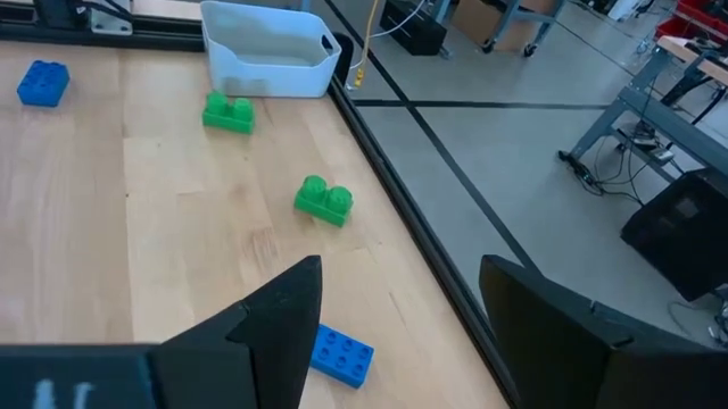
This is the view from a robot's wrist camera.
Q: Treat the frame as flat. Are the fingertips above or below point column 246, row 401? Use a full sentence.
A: The fingertips appear above point column 246, row 401 in the frame.
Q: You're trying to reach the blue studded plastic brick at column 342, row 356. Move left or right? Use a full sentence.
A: The side of the gripper that the blue studded plastic brick at column 342, row 356 is on is the left.
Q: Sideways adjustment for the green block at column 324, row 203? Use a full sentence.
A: The arm's lateral step to align the jaws with the green block at column 324, row 203 is 0.059 m to the left.
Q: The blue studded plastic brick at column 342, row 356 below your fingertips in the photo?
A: Yes.
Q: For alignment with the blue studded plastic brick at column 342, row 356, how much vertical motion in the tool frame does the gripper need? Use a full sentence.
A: The up/down offset of the blue studded plastic brick at column 342, row 356 from the tool axis, in the tool frame, is 0.174 m down.
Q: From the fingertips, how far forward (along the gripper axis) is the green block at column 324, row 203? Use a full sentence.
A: The forward distance from the fingertips along the gripper's pointing direction to the green block at column 324, row 203 is 0.304 m.
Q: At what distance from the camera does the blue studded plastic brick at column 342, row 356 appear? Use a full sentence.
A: The depth of the blue studded plastic brick at column 342, row 356 is 0.312 m.
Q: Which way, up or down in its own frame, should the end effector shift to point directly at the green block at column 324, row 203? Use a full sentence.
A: To aim directly at the green block at column 324, row 203, the end effector must shift, in its own frame, down.
